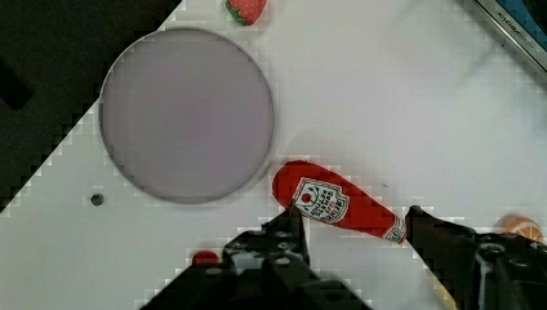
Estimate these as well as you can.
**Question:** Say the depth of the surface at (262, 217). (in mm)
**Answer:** 557

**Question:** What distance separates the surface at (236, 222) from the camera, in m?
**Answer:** 0.559

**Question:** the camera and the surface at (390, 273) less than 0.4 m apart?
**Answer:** No

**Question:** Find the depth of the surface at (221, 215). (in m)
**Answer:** 0.558

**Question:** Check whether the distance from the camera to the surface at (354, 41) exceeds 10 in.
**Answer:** Yes

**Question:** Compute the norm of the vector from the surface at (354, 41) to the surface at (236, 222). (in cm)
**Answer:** 30.1

